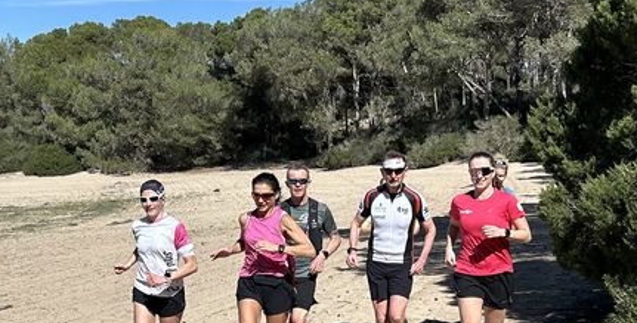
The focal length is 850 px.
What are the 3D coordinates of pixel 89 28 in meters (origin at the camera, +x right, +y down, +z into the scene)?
(-17.60, -10.22, 64.26)

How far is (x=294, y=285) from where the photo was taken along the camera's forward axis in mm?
6803

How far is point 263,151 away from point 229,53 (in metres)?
5.90

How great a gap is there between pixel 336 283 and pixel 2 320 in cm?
469

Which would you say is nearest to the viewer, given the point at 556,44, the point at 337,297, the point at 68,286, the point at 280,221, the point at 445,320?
the point at 280,221

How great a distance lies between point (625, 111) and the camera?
8.54 metres

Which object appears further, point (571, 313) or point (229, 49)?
point (229, 49)

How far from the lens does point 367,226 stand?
24.7 feet

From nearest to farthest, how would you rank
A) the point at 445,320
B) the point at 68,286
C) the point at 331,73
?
the point at 445,320, the point at 68,286, the point at 331,73

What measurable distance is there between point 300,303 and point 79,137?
4050 cm

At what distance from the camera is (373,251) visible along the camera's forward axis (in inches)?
282

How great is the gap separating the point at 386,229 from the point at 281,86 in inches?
1385

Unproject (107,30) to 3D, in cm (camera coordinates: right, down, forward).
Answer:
(-1632, -1016, 6464)

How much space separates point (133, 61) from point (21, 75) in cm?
894

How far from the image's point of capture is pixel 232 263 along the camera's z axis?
1521 cm

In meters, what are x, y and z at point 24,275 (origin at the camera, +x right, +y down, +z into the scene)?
(-5.37, 2.08, 15.26)

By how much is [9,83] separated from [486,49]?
2995 cm

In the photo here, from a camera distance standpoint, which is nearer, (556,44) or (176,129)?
(556,44)

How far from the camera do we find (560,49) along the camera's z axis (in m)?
30.6

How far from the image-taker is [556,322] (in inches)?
370

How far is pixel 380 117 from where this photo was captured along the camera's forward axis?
4256 cm

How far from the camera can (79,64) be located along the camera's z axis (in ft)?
175

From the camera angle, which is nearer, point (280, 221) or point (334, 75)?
point (280, 221)
